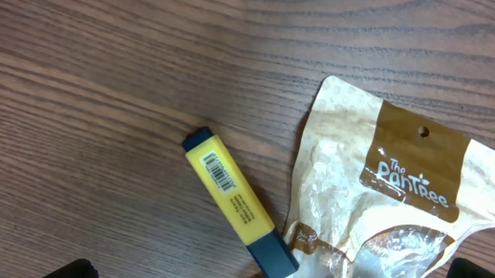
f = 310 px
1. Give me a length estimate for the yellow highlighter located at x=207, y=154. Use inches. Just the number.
4.6
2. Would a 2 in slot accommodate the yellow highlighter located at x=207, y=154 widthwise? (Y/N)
Y
